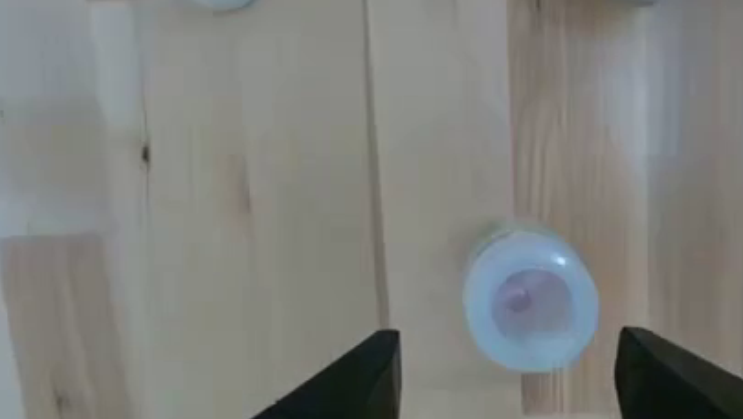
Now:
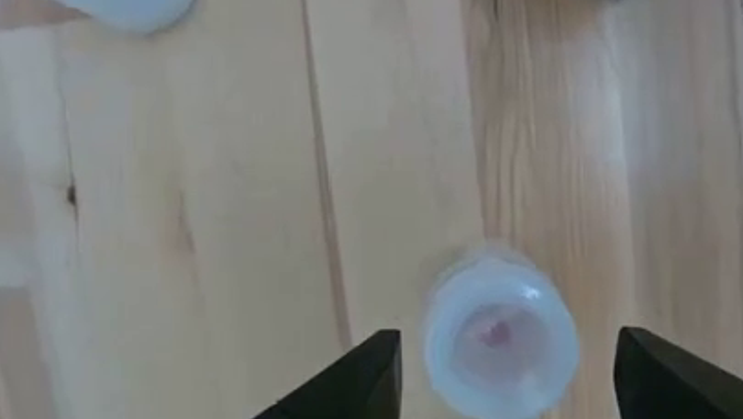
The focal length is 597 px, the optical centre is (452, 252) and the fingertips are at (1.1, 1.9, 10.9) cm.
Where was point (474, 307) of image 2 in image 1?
[511, 271]
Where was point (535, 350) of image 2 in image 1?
[560, 311]
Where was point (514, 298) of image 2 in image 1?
[546, 265]
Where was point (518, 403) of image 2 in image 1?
[540, 356]
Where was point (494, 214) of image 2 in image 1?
[525, 193]
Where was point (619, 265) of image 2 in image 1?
[634, 247]
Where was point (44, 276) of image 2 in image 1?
[117, 227]
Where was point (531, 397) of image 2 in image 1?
[551, 352]
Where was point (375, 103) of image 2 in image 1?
[423, 88]
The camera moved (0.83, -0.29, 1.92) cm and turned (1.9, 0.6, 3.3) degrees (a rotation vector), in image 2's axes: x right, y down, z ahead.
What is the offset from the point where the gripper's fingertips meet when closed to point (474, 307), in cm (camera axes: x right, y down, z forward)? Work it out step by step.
Same point in image 1: (511, 271)
Lens distortion: small
Corrected for the turn = (511, 271) rotated by (-1.9, -0.6, -3.3) degrees = (506, 288)
Shift in x = 506 - 474 = 32 px
Pixels from centre = 506 - 452 = 54 px
Depth = (focal length * move right - pixels from centre * move ahead) / shift = (597 * 0.83 - 54 * 1.92) / 32 = (495.51 - 103.68) / 32 = 391.83 / 32 = 12.2 cm
Right of the camera = (x - centre x) * depth / focal length = (474 - 452) * 12.2 / 597 = 0.4 cm
Down from the camera = (y - centre y) * depth / focal length = (307 - 252) * 12.2 / 597 = 1.1 cm
Offset = (right, down, depth) - fingertips = (0.4, 1.1, 12.2) - (1.1, 1.9, 10.9) = (-0.7, -0.8, 1.3) cm
Would closing now pinch that exact spot? maybe
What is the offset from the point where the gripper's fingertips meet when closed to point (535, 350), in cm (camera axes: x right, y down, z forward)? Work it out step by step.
Same point in image 1: (560, 311)
Lens distortion: small
Corrected for the turn = (560, 311) rotated by (-1.9, -0.6, -3.3) degrees = (558, 325)
Shift in y = 325 - 350 = -25 px
Pixels from centre = 325 - 252 = 73 px
Depth = (focal length * move down - pixels from centre * move ahead) / shift = (597 * (-0.29) - 73 * 1.92) / (-25) = (-173.13 - 140.16) / (-25) = -313.29 / (-25) = 12.5 cm
Right of the camera = (x - centre x) * depth / focal length = (535 - 452) * 12.5 / 597 = 1.7 cm
Down from the camera = (y - centre y) * depth / focal length = (350 - 252) * 12.5 / 597 = 2.1 cm
Offset = (right, down, depth) - fingertips = (1.7, 2.1, 12.5) - (1.1, 1.9, 10.9) = (0.6, 0.2, 1.6) cm
Would closing now pinch that exact spot? maybe
